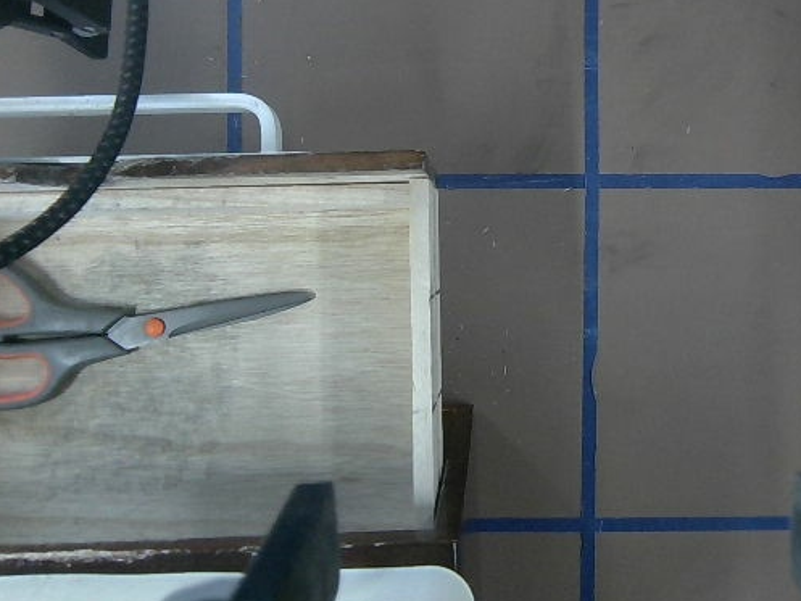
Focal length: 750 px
fingertips → the handle at <24, 373>: 337 millimetres
